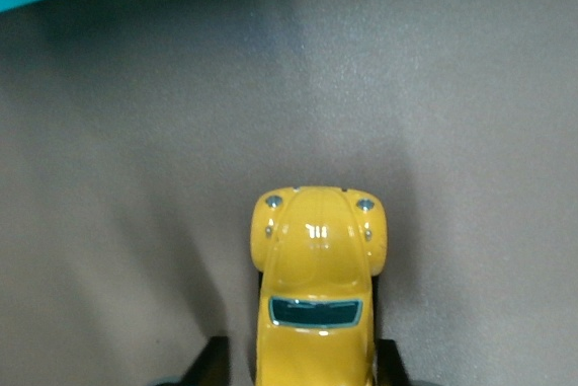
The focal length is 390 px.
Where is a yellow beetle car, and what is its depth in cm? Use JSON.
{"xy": [316, 325], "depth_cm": 12.7}
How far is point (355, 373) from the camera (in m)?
0.131
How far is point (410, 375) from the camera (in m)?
0.164
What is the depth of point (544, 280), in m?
0.155
